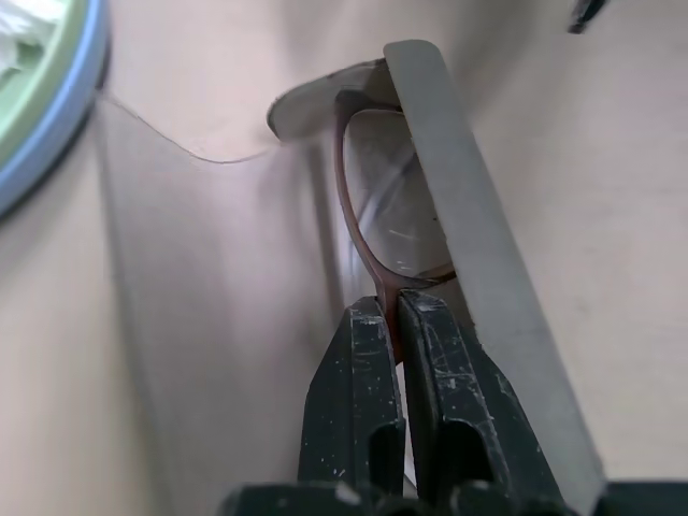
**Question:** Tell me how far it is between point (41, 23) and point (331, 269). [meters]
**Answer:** 0.141 m

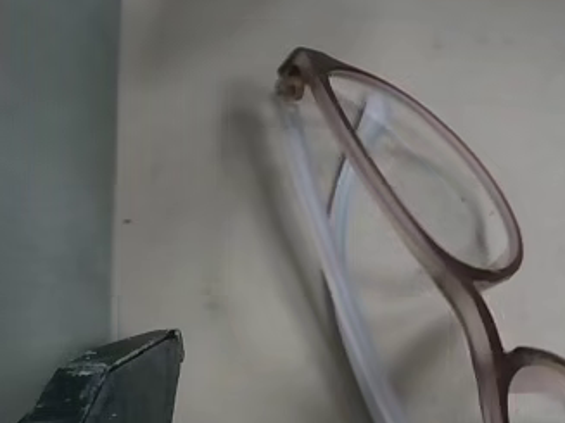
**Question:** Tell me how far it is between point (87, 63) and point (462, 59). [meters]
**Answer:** 0.088 m

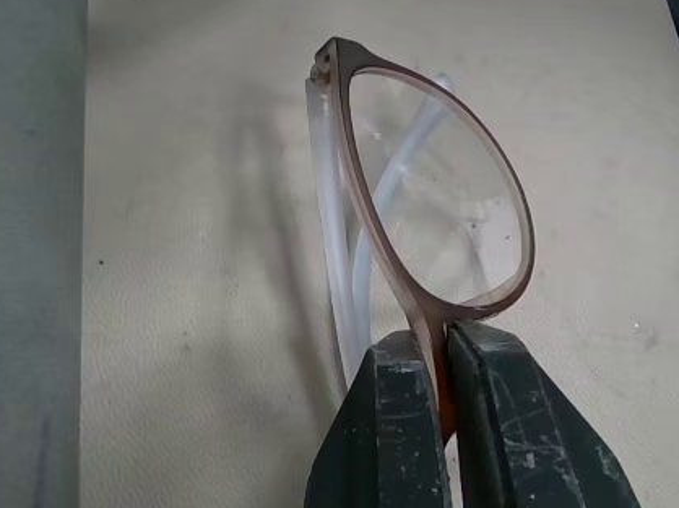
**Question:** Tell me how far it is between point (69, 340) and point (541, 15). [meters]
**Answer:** 0.142 m

